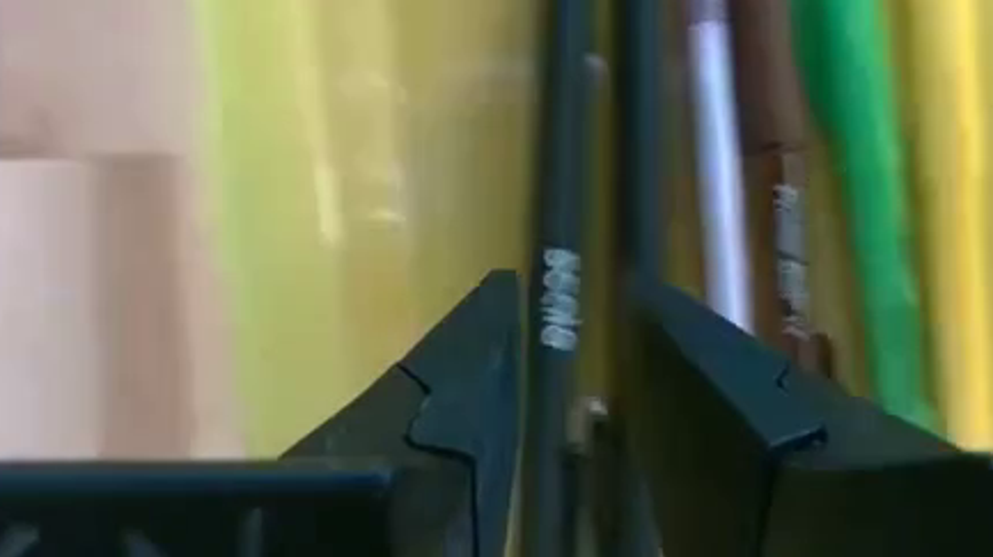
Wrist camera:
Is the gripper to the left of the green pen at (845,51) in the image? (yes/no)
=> Yes.
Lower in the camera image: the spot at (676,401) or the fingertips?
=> The spot at (676,401) is lower in the camera image.
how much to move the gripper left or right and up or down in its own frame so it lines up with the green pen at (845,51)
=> Move 2.0 inches right and 1.2 inches up.
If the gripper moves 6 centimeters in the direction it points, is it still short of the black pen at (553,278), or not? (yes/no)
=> No.
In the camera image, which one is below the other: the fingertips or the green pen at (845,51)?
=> In the camera image, the fingertips are below the green pen at (845,51).
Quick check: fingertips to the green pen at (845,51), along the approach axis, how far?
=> Around 1.6 inches forward.
